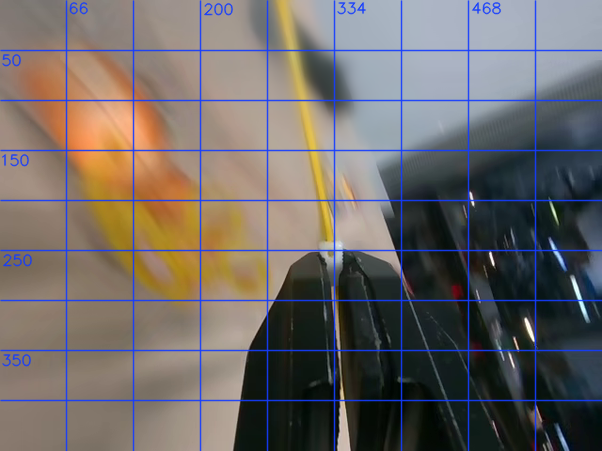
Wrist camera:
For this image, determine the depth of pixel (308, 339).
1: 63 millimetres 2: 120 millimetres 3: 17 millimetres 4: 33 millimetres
1
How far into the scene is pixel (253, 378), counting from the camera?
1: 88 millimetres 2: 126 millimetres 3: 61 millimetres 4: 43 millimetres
3
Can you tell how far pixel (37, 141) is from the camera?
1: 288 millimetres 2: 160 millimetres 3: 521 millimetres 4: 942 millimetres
2
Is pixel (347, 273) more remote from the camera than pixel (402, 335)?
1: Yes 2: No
1
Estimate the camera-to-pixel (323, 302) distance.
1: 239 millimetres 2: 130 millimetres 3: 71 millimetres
3
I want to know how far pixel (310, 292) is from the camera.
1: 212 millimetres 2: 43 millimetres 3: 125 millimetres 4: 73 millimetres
4
